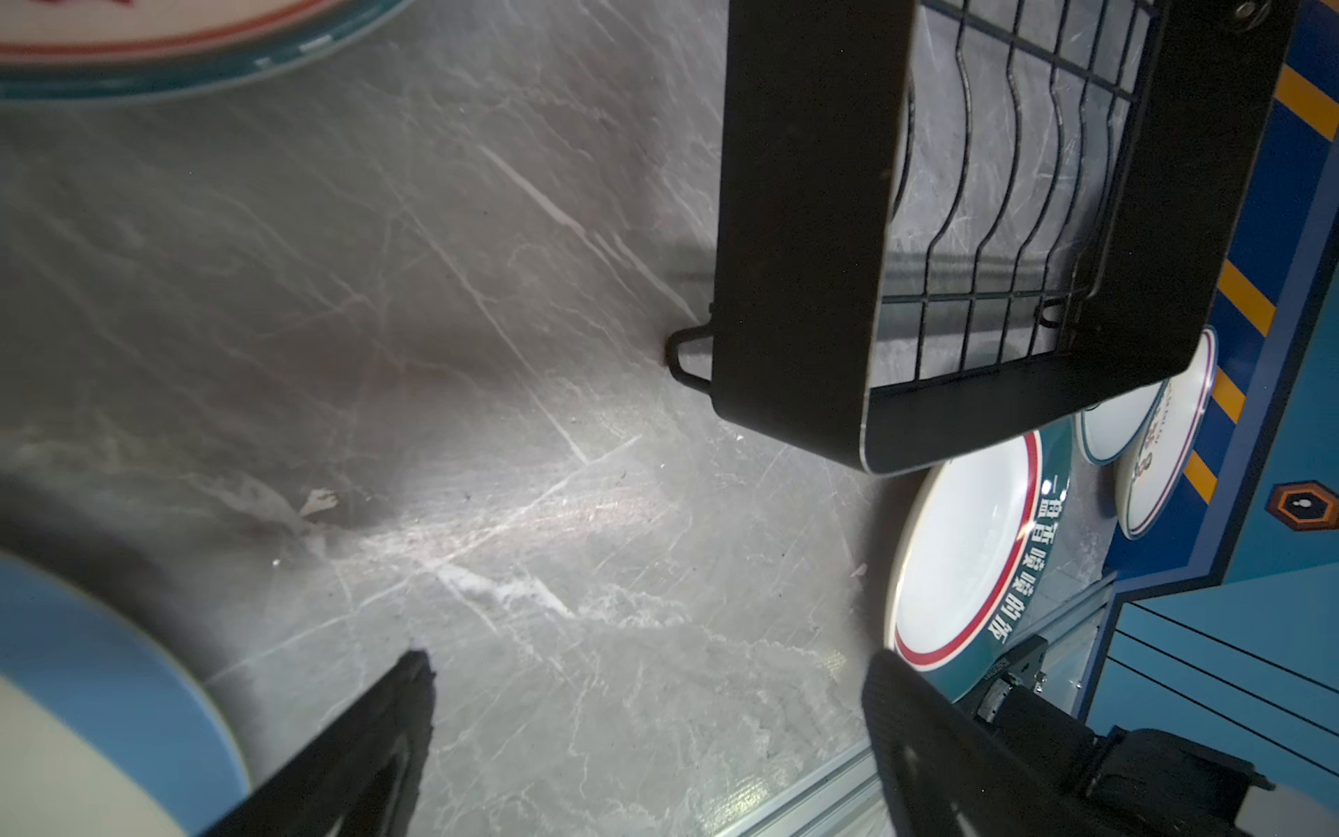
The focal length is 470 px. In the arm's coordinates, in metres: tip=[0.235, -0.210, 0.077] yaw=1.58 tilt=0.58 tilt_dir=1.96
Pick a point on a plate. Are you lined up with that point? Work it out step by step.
Plate: pixel (118, 748)
Spot straight below the gripper: (537, 534)
Error right in the picture ~ -0.096 m
Error up in the picture ~ -0.019 m
Picture right, in the arm's axes = (cos(yaw), sin(yaw)) = (cos(1.58), sin(1.58)) = (-0.009, 1.000)
Picture up, in the arm's axes = (-sin(yaw), cos(yaw)) = (-1.000, -0.009)
Move = error right * picture right + error up * picture up = -0.096 * (-0.009, 1.000) + (-0.019) * (-1.000, -0.009) = (0.020, -0.096) m
Target = tip + move = (0.235, -0.210) + (0.020, -0.096) = (0.255, -0.306) m
Length of the move = sqrt(0.020**2 + (-0.096)**2) = 0.098 m
Lined up (within 0.02 m)? 0.098 >= 0.02, so no
